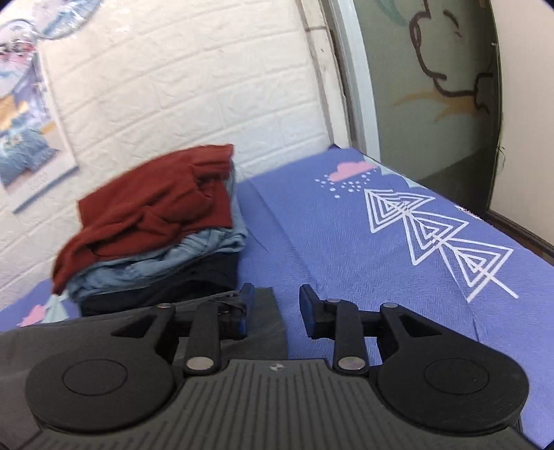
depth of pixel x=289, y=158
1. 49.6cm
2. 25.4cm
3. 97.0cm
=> 1
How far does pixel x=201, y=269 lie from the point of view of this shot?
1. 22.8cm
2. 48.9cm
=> 1
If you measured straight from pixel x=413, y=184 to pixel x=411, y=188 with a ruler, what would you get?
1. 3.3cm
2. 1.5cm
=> 2
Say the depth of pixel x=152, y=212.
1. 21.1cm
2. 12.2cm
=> 1
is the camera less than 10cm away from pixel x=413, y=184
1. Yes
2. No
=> 2
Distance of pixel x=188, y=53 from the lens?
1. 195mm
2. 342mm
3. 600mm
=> 2
